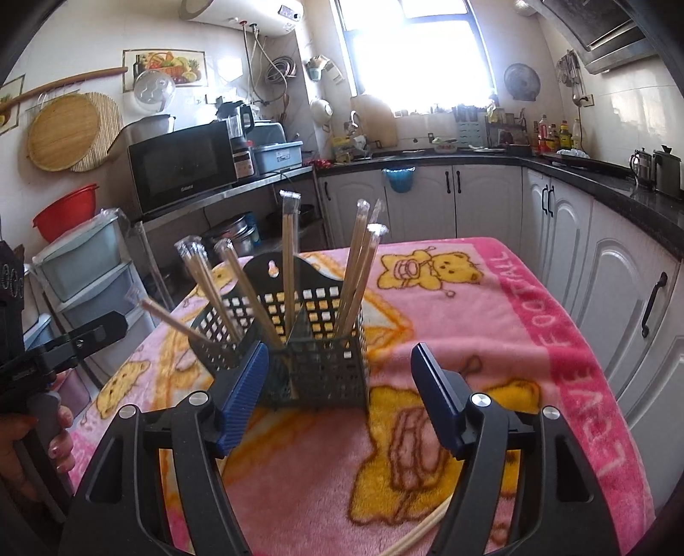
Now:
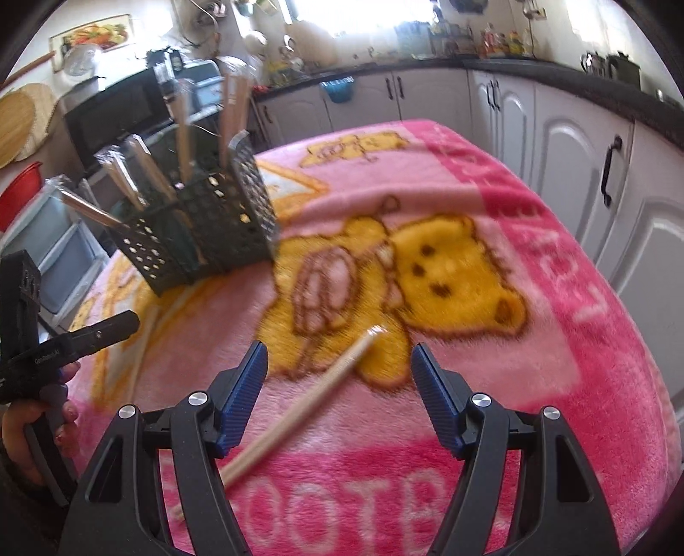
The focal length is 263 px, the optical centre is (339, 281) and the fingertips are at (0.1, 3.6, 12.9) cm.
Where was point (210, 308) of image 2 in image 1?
[302, 445]
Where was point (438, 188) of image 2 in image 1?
[515, 351]
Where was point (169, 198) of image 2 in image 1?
[271, 338]
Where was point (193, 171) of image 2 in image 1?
[299, 316]
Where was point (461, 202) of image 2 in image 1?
[533, 366]
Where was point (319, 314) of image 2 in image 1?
[414, 474]
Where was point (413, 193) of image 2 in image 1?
[494, 356]
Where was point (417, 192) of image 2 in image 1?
[498, 354]
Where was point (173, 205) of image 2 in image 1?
[280, 352]
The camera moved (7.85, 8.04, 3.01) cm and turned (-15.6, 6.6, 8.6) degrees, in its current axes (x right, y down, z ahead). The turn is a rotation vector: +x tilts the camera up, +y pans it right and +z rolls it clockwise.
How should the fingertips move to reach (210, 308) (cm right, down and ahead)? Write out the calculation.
Match in image 1: (302, 445)
Lens distortion: too large to triangulate
Estimated depth ≈ 23.1 cm
Right of the camera ≈ -12.4 cm
Down from the camera ≈ 2.6 cm
Offset = (right, down, depth) - fingertips = (-12.4, 2.6, 23.1) - (0.1, 3.6, 12.9) = (-12.5, -1.0, 10.2) cm
Between the fingers? no
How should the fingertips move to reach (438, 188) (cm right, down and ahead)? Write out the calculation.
Match in image 1: (515, 351)
Lens distortion: too large to triangulate
Estimated depth ≈ 25.9 cm
Right of the camera ≈ 10.8 cm
Down from the camera ≈ -10.1 cm
Offset = (right, down, depth) - fingertips = (10.8, -10.1, 25.9) - (0.1, 3.6, 12.9) = (10.7, -13.7, 13.0) cm
Between the fingers? no
